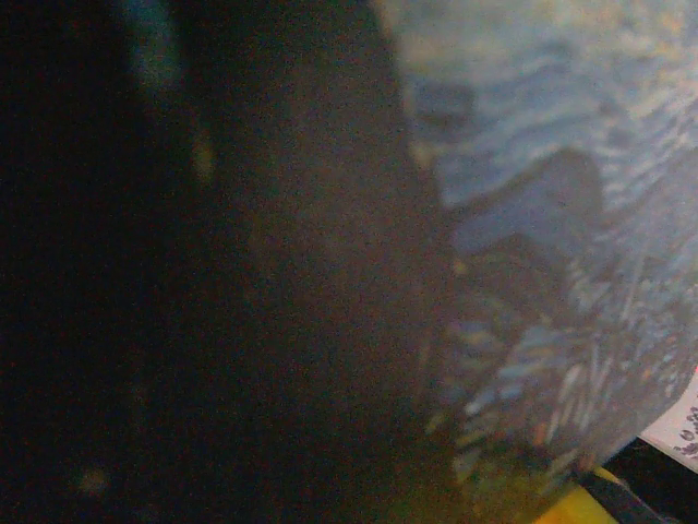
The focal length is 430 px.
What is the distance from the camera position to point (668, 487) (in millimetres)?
140
